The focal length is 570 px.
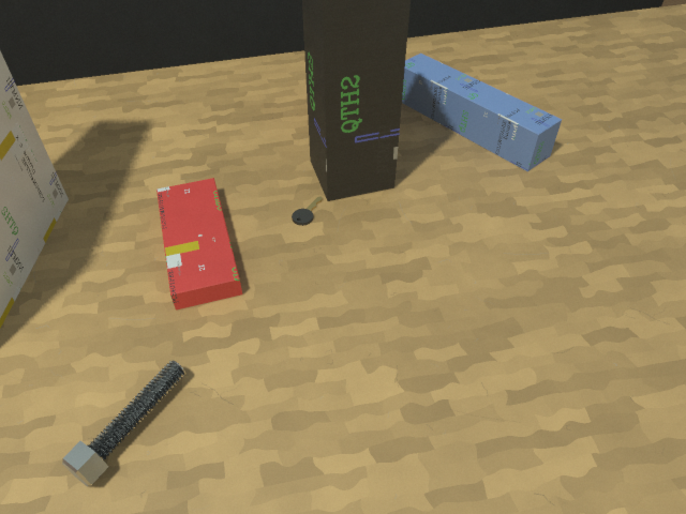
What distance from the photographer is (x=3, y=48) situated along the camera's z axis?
907mm

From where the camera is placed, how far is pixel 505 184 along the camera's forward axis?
576mm

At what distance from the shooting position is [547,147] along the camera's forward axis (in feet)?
1.926

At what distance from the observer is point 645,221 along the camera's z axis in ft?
1.769

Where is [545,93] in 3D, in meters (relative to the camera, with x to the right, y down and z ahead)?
(0.240, -0.195, 0.692)

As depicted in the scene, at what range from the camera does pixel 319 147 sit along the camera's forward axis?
0.538 metres

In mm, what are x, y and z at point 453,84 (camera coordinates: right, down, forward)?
(119, -186, 621)

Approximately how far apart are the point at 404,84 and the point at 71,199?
1.264ft

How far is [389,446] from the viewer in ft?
1.269

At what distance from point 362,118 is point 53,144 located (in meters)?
0.367

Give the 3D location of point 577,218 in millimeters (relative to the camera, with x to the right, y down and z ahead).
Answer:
(217, -35, 541)

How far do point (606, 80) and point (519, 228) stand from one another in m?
0.304

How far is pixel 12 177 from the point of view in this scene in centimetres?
46.5

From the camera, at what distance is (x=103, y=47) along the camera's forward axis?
94.3cm

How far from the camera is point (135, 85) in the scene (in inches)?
28.16

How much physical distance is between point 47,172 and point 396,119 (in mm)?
327
